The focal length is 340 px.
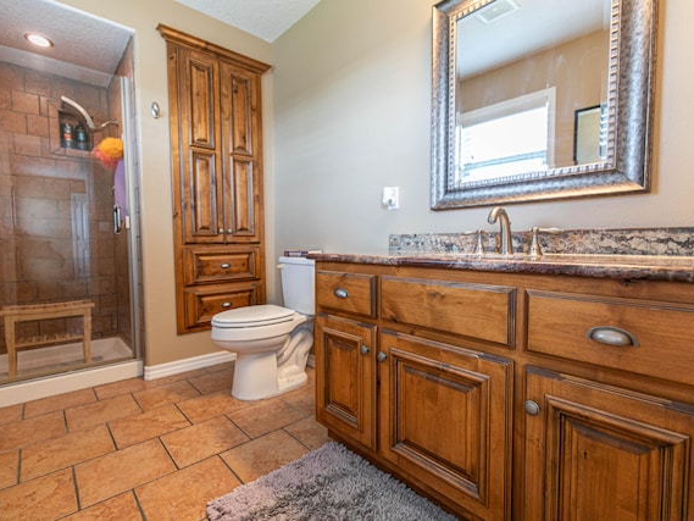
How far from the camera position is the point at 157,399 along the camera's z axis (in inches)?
75.3

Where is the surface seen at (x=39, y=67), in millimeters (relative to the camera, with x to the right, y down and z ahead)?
(-2205, -1381, 2413)

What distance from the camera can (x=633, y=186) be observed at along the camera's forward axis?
1086 mm

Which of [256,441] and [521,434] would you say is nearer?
[521,434]

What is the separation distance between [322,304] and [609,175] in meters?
1.08

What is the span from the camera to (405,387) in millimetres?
1109

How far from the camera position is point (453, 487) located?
3.23 feet

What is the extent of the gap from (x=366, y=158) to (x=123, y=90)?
1.65 meters

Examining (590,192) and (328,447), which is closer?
(590,192)

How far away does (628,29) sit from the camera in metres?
1.08

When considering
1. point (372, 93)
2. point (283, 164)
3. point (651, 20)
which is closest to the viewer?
point (651, 20)

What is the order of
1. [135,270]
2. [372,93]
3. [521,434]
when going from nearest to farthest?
[521,434] → [372,93] → [135,270]

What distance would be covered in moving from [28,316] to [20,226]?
26.0 inches

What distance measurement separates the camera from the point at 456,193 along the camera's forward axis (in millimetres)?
1539

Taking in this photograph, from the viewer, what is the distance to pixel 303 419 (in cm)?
171

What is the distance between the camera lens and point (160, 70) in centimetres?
216

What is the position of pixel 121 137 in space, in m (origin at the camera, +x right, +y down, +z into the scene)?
(-1.51, -0.82, 2.26)

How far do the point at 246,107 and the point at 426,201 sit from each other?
1.68 meters

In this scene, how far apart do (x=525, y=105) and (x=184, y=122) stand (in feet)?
6.60

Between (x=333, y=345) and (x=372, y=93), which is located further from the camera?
(x=372, y=93)

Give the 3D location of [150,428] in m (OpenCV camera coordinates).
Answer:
(-0.93, 0.80, 1.61)

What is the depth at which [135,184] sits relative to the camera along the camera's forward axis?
218 cm

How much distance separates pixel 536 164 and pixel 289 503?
1485mm
